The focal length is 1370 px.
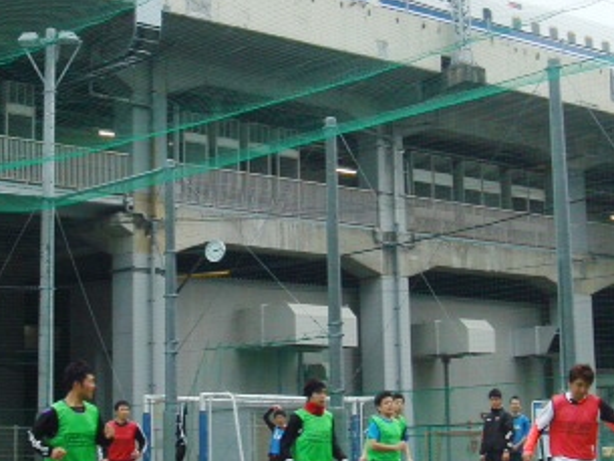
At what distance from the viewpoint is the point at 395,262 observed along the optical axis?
149 ft

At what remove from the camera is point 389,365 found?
148ft

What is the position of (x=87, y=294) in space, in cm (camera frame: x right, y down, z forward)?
(-706, 208, 4379)

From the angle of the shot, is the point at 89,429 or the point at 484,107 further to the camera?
the point at 484,107

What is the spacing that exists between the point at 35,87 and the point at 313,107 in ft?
26.6

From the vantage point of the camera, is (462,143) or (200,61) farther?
(462,143)

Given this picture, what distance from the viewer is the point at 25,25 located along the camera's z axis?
34728 millimetres

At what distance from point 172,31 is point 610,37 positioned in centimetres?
2646

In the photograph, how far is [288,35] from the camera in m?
38.4

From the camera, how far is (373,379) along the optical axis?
149 feet

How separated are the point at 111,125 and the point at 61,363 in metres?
11.2

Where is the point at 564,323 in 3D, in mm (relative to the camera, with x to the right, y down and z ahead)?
(4339, 1557, 23411)

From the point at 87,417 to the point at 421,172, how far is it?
37.7 metres

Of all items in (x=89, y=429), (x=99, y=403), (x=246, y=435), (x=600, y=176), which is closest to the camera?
(x=89, y=429)

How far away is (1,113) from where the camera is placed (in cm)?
3809

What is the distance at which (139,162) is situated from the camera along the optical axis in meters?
39.5

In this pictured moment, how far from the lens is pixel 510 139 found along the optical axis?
45.9 meters

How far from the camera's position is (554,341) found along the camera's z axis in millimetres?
50373

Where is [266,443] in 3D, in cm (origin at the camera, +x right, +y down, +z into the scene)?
(-109, 572, 3687)

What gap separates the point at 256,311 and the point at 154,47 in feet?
32.9

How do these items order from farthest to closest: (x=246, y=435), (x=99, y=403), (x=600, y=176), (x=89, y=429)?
(x=600, y=176)
(x=99, y=403)
(x=246, y=435)
(x=89, y=429)

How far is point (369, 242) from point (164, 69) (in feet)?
32.7

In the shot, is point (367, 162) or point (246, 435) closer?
point (246, 435)
